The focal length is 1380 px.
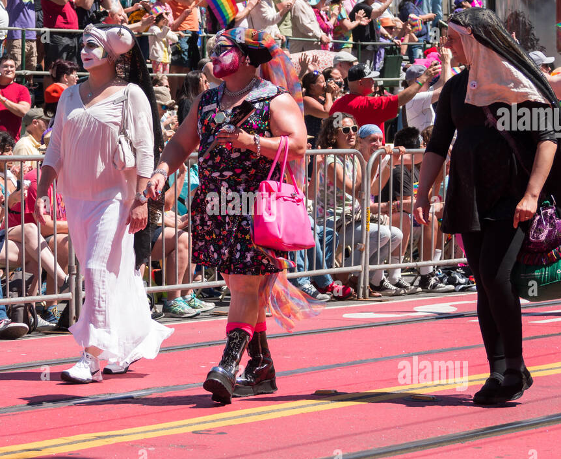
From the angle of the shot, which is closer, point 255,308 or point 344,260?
point 255,308

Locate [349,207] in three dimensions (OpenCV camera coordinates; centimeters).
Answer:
(67, -21, 1343)

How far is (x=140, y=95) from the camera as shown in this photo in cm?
871

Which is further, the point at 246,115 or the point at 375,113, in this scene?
the point at 375,113

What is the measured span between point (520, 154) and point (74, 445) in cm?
287

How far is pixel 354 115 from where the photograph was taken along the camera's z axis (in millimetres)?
15081

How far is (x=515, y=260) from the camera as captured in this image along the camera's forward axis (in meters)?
7.59

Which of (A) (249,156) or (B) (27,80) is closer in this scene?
(A) (249,156)

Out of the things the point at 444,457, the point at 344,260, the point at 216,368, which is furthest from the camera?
the point at 344,260

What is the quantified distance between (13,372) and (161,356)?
108 cm

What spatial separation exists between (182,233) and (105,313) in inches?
140

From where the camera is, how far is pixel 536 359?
30.1ft

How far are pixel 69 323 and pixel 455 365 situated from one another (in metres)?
3.67

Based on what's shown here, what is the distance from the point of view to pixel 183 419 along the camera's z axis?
7.27 metres

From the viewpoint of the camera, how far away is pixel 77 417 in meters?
7.45

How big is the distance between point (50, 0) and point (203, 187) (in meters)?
10.00

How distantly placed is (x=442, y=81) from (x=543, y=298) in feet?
25.6

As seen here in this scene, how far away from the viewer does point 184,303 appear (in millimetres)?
11971

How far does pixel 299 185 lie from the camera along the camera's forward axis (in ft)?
26.5

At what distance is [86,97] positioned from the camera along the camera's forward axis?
8.68 meters

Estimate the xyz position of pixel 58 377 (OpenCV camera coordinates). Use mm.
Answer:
(-1419, 949, 8826)

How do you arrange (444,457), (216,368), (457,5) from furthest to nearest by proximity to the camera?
(457,5) > (216,368) > (444,457)

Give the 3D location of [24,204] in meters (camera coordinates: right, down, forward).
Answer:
(-2.06, -0.20, 11.10)
